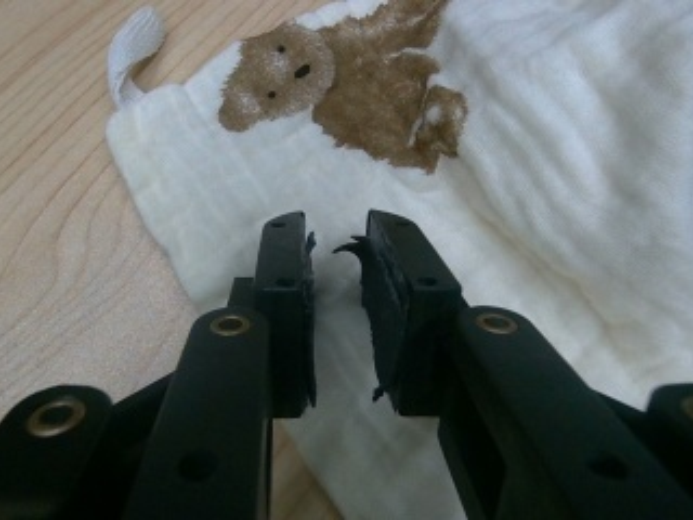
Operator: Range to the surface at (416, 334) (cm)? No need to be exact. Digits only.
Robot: 7
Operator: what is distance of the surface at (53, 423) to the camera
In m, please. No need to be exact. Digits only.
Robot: 0.05
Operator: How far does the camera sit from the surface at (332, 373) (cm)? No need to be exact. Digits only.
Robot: 11
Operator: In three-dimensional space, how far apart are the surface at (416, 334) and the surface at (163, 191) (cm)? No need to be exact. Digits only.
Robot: 8
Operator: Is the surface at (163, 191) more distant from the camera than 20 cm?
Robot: No
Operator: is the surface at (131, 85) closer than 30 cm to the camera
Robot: Yes
